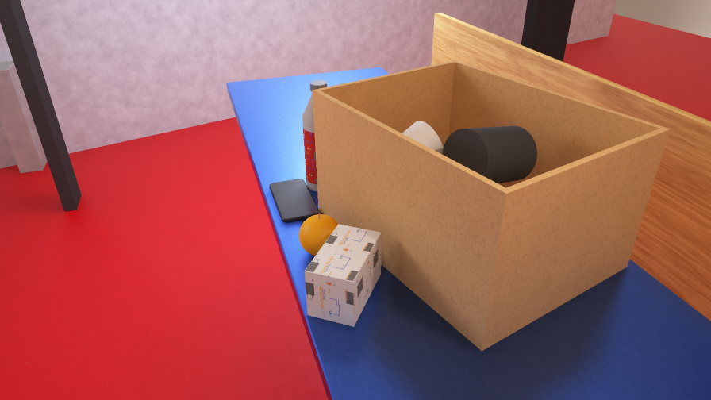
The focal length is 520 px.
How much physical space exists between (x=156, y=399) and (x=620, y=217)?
1267 millimetres

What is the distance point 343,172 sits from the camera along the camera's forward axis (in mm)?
801

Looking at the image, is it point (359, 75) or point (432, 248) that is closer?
point (432, 248)

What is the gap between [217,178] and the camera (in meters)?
2.540

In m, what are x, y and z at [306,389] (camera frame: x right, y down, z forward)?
(-0.136, 0.527, 1.443)

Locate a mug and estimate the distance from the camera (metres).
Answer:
(493, 151), 0.693 metres

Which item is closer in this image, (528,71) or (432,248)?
(432,248)

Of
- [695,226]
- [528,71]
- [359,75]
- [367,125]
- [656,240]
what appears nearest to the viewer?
[367,125]

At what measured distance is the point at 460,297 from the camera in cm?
63.7

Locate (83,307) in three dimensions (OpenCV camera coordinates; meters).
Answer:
(-0.913, 0.361, 1.742)

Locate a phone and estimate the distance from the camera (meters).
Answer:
[294,200], 0.937 meters

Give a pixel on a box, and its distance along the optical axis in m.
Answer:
[343,275], 0.643 m

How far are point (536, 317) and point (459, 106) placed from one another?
1.441ft

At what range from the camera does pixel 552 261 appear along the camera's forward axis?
636 mm

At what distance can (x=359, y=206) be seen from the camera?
791mm

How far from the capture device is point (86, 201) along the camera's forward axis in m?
2.357

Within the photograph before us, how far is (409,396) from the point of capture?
1.887 feet

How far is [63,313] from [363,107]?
4.595ft

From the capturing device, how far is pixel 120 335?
162.9 cm

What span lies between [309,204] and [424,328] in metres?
0.348
